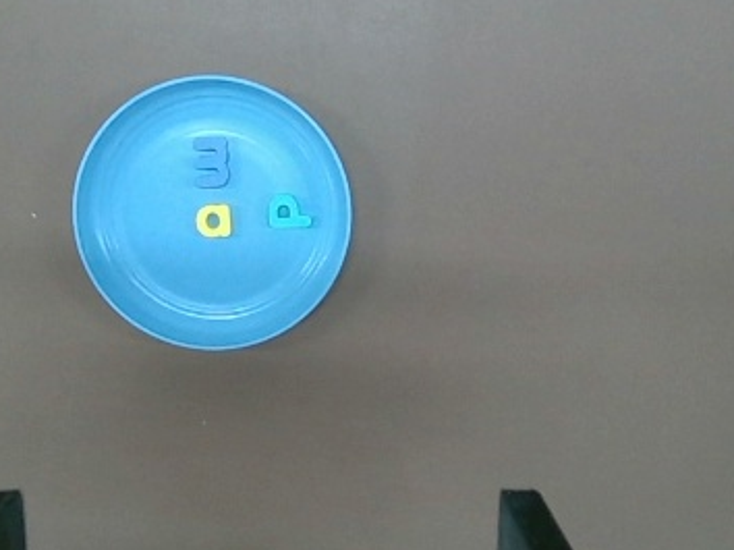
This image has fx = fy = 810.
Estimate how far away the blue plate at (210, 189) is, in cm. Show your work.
True span: about 19.8 cm
Edges: (73, 213), (351, 213)
Apparent span = 351 - 73 = 278 px
Distance from the camera = focal length * true span / apparent span = 810 * 19.8 / 278 = 57.7 cm
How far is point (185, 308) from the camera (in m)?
0.592
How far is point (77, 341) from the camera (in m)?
0.607
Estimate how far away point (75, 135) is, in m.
0.586
